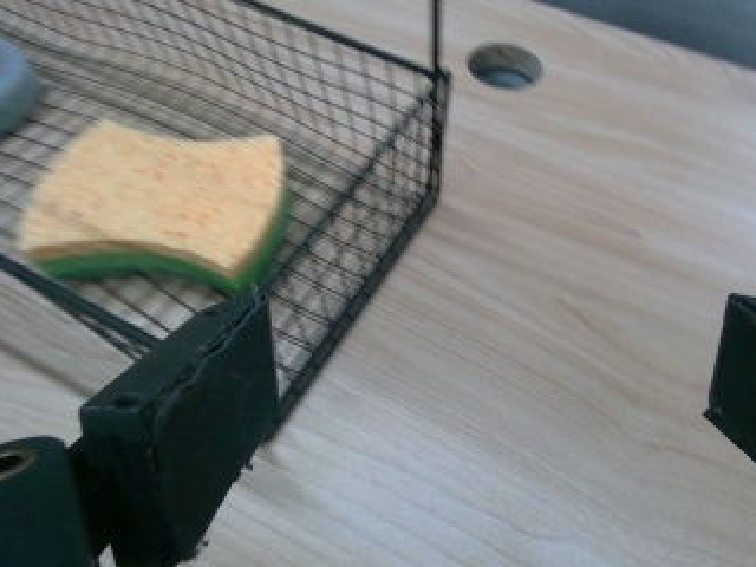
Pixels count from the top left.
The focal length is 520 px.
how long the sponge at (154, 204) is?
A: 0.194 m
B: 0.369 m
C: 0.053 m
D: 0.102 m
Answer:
D
